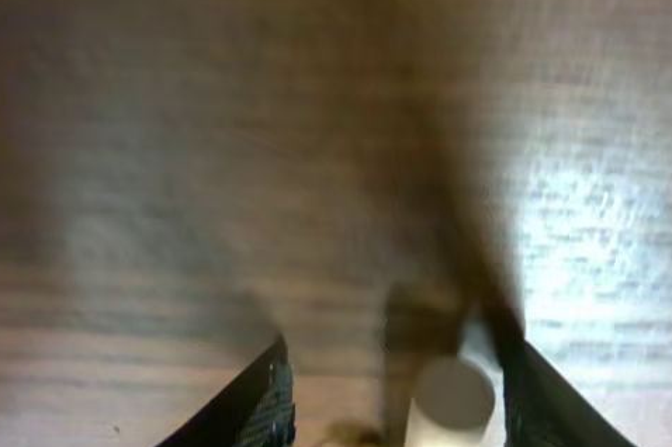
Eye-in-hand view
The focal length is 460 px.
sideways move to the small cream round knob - Right by 1.3 cm
